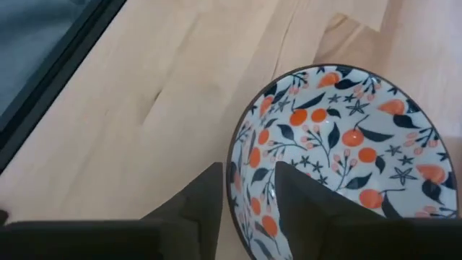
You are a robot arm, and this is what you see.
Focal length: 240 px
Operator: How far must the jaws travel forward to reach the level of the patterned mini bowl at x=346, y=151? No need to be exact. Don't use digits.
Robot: Four centimetres.
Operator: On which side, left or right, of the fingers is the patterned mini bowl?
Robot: Right.
